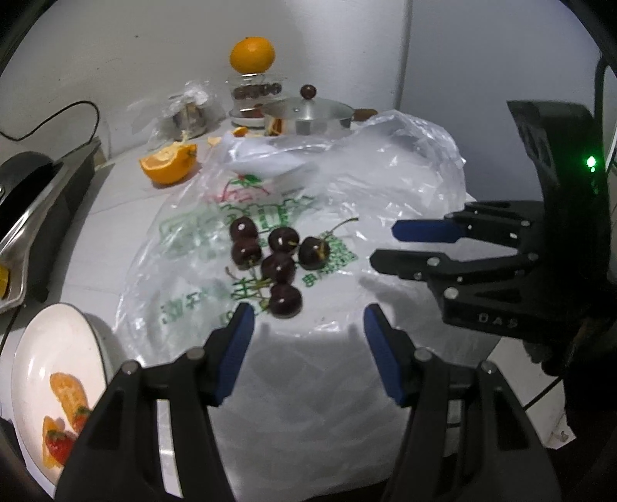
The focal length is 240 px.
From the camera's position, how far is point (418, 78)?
0.425 metres

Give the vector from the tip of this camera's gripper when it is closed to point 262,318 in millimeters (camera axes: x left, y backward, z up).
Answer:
(35, -47, -19)

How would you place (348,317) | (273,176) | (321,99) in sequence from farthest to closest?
(321,99)
(273,176)
(348,317)

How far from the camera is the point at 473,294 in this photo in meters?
0.088

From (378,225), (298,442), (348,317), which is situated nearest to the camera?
(298,442)

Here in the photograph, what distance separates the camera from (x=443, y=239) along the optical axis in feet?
0.519

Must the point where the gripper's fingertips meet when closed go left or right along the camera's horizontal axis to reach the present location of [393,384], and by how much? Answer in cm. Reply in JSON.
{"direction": "right", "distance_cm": 3.1}

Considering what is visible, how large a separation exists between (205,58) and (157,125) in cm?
20.3

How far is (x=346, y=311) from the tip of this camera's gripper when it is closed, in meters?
0.065

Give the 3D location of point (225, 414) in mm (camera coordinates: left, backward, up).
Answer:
(54, -123, -110)

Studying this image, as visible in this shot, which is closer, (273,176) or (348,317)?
(348,317)

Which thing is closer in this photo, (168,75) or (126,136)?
(168,75)

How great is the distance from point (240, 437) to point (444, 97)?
661mm

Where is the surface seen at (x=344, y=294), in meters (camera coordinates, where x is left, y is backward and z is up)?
(-0.032, -0.196, -0.038)

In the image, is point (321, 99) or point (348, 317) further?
point (321, 99)

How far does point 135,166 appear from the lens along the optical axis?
36.7 centimetres

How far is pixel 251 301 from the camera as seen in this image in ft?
0.617

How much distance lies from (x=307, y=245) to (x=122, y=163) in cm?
49.1

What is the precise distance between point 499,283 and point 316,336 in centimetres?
13.0

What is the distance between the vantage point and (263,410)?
0.420ft

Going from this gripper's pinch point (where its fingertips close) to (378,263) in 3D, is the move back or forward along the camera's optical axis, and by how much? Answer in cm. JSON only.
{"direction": "forward", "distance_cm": 2.6}

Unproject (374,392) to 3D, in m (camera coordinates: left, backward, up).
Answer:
(-0.047, -0.138, -0.099)

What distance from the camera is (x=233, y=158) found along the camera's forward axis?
18.6 centimetres

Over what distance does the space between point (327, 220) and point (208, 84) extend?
1.370 feet

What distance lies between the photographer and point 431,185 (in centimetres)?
21.3

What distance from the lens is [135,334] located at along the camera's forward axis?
13.1cm

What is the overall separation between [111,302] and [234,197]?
0.559 ft
